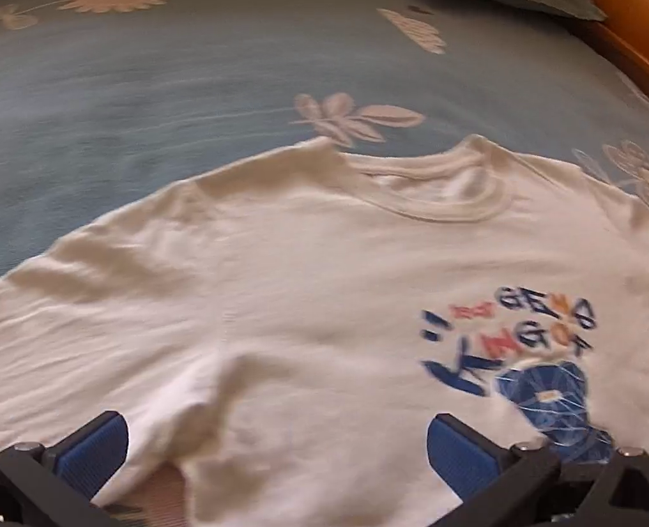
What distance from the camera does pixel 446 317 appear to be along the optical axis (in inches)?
10.82

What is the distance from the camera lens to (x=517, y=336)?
0.276 metres

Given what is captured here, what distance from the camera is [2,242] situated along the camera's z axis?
0.789 ft

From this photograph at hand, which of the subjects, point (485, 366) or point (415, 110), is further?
point (415, 110)

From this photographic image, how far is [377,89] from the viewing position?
17.23 inches

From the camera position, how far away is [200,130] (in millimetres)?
347

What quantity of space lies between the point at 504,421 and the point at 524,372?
0.039 meters

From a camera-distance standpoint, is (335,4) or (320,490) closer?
(320,490)

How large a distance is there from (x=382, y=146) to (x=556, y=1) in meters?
0.706

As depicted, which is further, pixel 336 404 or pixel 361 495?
pixel 336 404

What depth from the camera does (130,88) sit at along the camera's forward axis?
368 millimetres

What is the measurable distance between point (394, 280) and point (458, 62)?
0.387m

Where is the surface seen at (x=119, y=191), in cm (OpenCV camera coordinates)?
(-13.3, -4.9, 28.9)

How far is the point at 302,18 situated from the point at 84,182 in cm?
37.4

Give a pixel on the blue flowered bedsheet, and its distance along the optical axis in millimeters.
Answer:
(92,85), 362 millimeters

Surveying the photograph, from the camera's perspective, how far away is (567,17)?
84.5cm

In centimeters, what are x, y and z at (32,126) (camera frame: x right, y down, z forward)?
(-22.4, -11.3, 31.2)

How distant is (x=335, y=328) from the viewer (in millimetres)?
254
